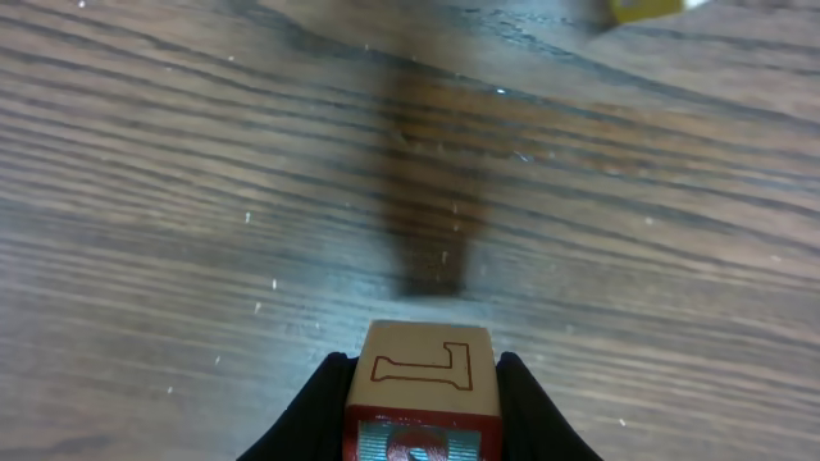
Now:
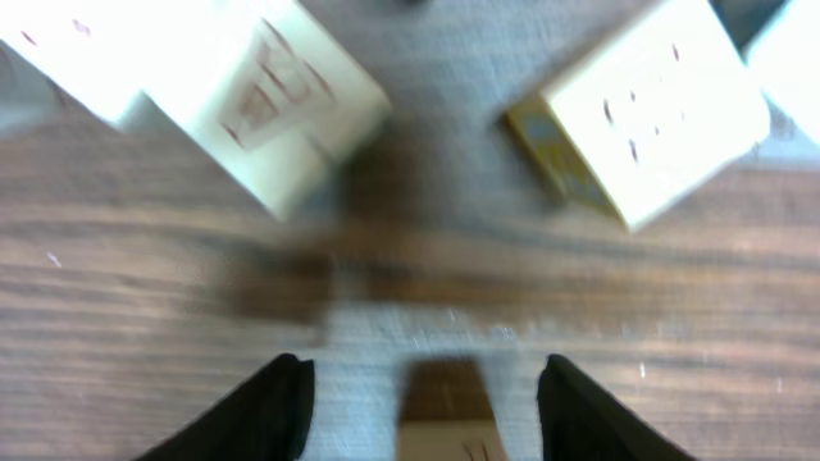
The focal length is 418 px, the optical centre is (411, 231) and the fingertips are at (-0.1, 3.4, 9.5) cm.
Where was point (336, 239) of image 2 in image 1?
[372, 28]
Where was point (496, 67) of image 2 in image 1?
out of view
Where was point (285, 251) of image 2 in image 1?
[317, 33]
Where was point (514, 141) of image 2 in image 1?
out of view
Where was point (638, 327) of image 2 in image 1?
[656, 175]
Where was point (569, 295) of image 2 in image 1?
[595, 129]
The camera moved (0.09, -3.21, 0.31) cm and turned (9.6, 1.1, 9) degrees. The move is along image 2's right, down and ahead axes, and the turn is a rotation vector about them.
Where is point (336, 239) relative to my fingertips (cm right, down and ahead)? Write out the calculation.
Same point in image 1: (372, 28)
Lens distortion: small
Without the rotation = (372, 28) rotated by (-9.6, -1.1, -9) degrees = (342, 117)
Parallax in y = 117 - 239 = -122 px
Pixels from centre = 117 - 231 = -114 px
Depth = (focal length * move down - pixels from centre * move ahead) / parallax = (418 * (-3.21) - (-114) * 0.31) / (-122) = (-1341.78 - (-35.34)) / (-122) = -1306.44 / (-122) = 10.7 cm
Right of the camera = (x - centre x) * depth / focal length = (336 - 411) * 10.7 / 418 = -1.9 cm
Down from the camera = (y - centre y) * depth / focal length = (239 - 231) * 10.7 / 418 = 0.2 cm
Offset = (right, down, depth) - fingertips = (-1.9, 0.2, 10.7) - (-0.1, 3.4, 9.5) = (-1.8, -3.2, 1.2) cm
Between the fingers? no
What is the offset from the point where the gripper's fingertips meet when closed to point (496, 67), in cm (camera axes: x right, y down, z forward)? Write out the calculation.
Same point in image 1: out of view, so can't triangulate
Depth by eye ~ 9.8 cm
Right of the camera = (x - centre x) * depth / focal length = (496 - 411) * 9.8 / 418 = 2.0 cm
Down from the camera = (y - centre y) * depth / focal length = (67 - 231) * 9.8 / 418 = -3.8 cm
Offset = (right, down, depth) - fingertips = (2.0, -3.8, 9.8) - (-0.1, 3.4, 9.5) = (2.1, -7.2, 0.3) cm
Between the fingers? no
